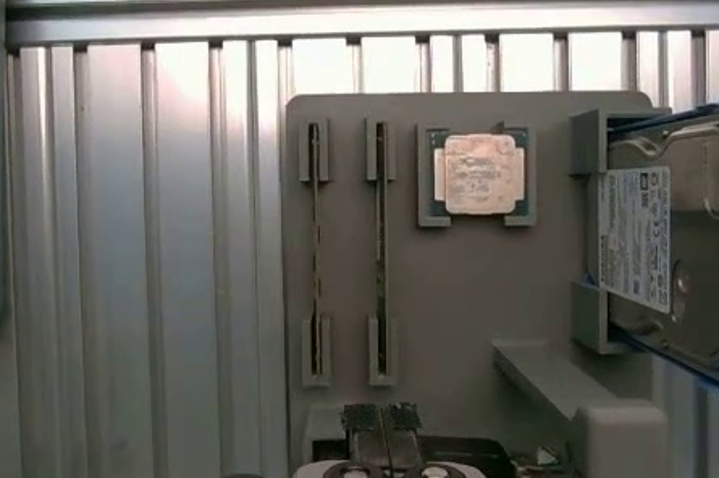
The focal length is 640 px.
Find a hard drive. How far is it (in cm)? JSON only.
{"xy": [703, 252], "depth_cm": 23.9}
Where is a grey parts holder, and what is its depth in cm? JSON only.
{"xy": [470, 296], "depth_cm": 36.0}
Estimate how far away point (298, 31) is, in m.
0.368
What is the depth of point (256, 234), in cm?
36.9
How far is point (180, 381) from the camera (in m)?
0.370
